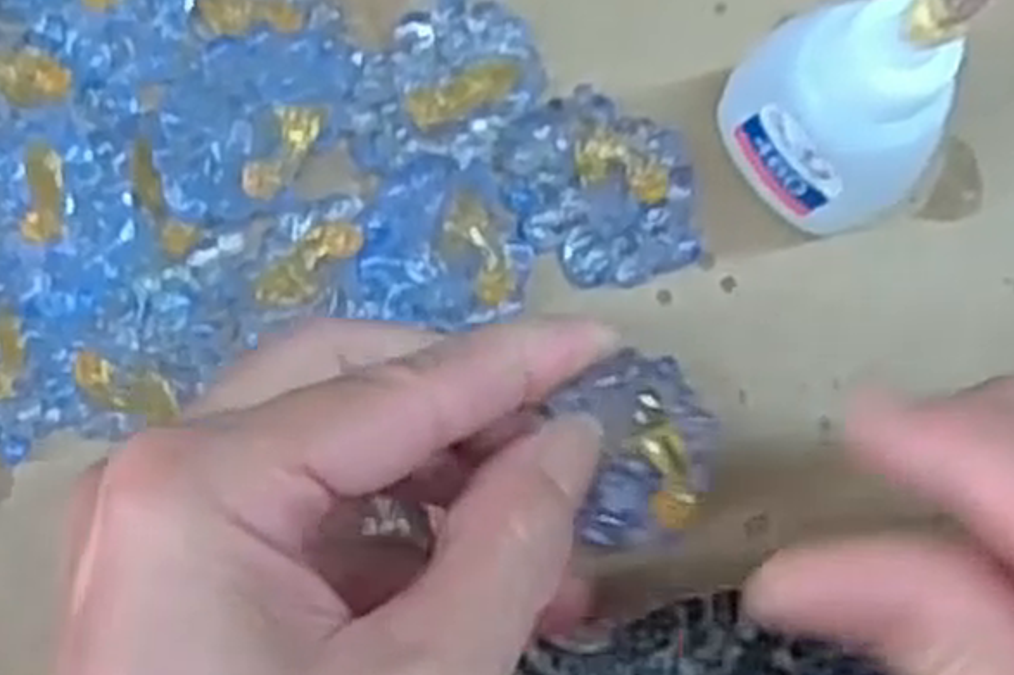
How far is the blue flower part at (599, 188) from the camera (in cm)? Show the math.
Endpoints: (499, 186), (694, 187)
Actual size ~ 3.6 cm
Size in the image = sqrt((694 - 499)**2 + (187 - 186)**2) = 195 px
Focal length ~ 1380 px
Distance from the camera = focal length * actual size / size in the image = 1380 * 3.6 / 195 = 25.5 cm
